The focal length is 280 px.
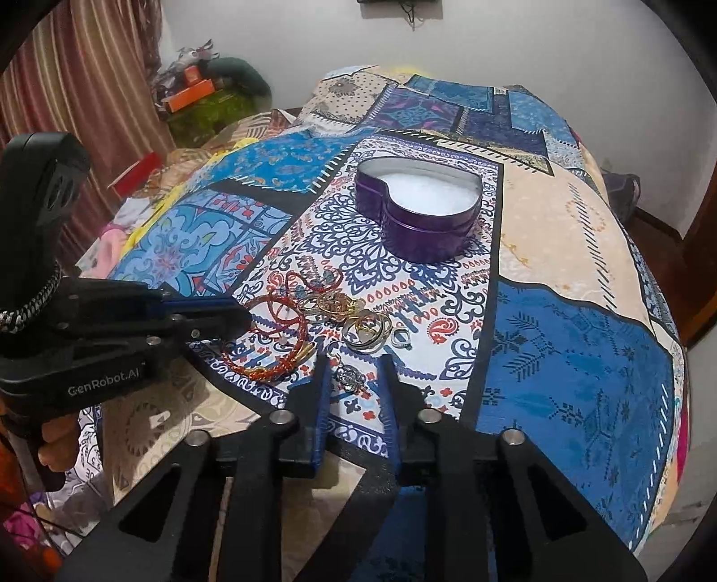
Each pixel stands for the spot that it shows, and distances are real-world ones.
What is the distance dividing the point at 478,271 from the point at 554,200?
176 mm

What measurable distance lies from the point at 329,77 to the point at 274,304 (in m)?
0.757

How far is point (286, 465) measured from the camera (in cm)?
6.1

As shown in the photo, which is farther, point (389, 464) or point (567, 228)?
point (567, 228)

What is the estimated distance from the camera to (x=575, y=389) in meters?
0.092

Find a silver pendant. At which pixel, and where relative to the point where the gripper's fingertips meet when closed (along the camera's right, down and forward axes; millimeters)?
(352,376), offset (0, 0, -8)

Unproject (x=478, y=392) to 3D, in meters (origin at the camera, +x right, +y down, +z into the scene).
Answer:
(0.054, 0.040, 0.100)

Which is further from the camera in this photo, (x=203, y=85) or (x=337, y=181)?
(x=203, y=85)

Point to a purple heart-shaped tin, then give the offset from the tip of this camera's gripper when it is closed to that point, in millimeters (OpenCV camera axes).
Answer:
(419, 211), offset (42, -88, 30)

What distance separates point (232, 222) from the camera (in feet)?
0.745

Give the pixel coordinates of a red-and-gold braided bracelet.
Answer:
(269, 354)

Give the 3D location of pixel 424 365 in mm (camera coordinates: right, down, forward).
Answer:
(34, 32, 120)

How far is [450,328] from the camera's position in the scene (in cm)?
13.4

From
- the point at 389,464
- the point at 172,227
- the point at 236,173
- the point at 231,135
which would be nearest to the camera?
the point at 389,464

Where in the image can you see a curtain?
(90, 90)

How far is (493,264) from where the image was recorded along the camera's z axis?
0.563 ft

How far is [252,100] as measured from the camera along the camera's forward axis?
1.420 m

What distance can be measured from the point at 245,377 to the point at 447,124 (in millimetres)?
583

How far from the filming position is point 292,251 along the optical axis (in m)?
0.192

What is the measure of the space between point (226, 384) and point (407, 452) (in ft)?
0.311

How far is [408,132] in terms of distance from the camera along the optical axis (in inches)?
12.34
